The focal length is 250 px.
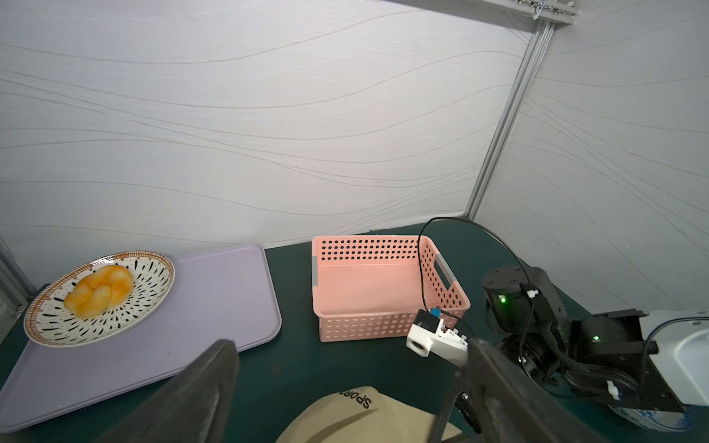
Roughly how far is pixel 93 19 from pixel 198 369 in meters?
0.52

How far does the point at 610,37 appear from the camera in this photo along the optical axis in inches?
22.05

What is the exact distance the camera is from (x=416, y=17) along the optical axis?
1.724 ft

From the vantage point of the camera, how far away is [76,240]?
49.2 centimetres

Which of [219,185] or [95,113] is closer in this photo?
[95,113]

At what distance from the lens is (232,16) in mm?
410

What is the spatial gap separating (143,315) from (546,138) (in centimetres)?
101.1

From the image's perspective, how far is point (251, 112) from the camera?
49.6 centimetres

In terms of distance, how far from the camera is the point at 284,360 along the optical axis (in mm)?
426

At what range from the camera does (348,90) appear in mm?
549

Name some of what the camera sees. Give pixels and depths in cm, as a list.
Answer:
- plate (153,277): 51.7 cm

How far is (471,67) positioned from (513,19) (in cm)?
13.9

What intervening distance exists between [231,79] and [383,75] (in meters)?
0.32

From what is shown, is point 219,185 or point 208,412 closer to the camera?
point 208,412

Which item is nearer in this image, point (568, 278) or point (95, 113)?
point (95, 113)

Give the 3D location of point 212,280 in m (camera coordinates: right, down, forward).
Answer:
(-0.301, 0.134, 0.541)

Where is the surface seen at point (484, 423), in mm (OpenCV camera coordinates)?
(48, 70, 89)

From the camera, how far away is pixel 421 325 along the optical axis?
0.31m
